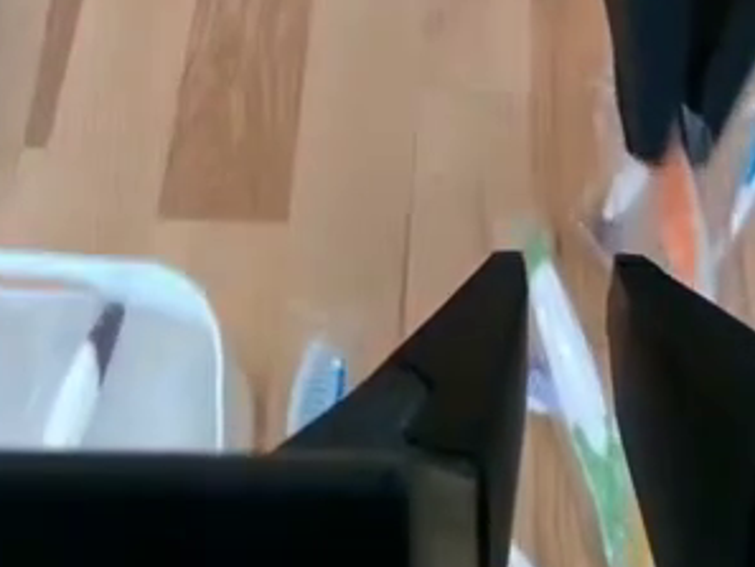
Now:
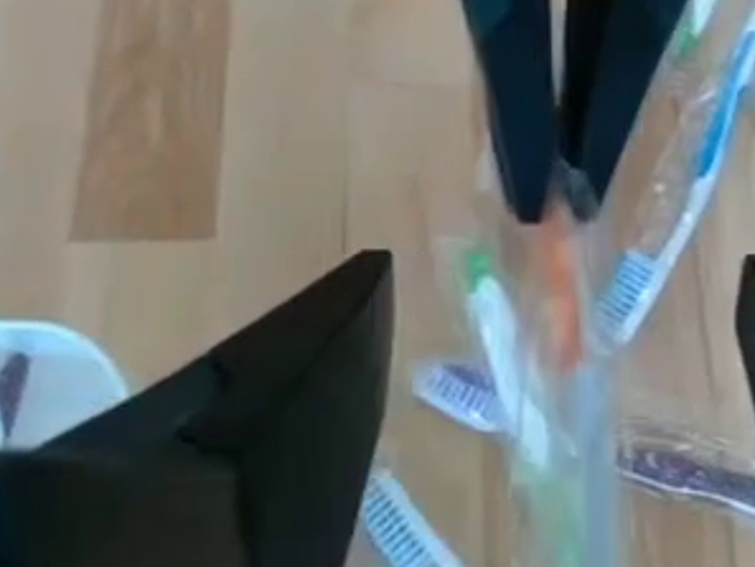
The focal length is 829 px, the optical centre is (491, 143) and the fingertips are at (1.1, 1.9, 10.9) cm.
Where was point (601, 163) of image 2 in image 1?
[715, 116]
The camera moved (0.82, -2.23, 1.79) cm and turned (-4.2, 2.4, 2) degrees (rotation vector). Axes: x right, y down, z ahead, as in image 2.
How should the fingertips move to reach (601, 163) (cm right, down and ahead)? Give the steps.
Match in image 1: (715, 116)
Lens distortion: small
Without the rotation = (715, 116) rotated by (4.2, -2.4, -2) degrees = (677, 48)
Disparity in y = 48 − 163 = -115 px
Pixels from centre = 48 − 143 = -95 px
Depth = (focal length × move down − pixels from centre × move ahead) / disparity = (829 × (-2.23) − (-95) × 1.79) / (-115) = (-1848.67 − (-170.05)) / (-115) = -1678.62 / (-115) = 14.6 cm
Right of the camera = (x − centre x) × depth / focal length = (601 − 491) × 14.6 / 829 = 1.9 cm
Down from the camera = (y − centre y) × depth / focal length = (163 − 143) × 14.6 / 829 = 0.4 cm
From the fingertips = (right, down, depth) − fingertips = (1.9, 0.4, 14.6) − (1.1, 1.9, 10.9) = (0.8, -1.5, 3.7) cm
Between the fingers? no
